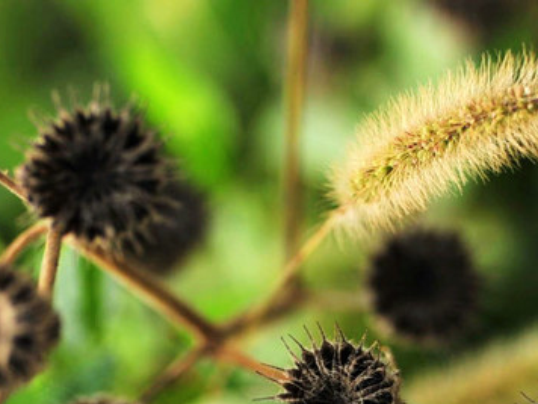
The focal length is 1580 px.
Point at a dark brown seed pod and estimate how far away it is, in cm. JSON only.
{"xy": [97, 176], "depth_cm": 24.1}
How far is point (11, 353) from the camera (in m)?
0.210
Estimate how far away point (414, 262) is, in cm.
29.6
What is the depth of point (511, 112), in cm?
21.7
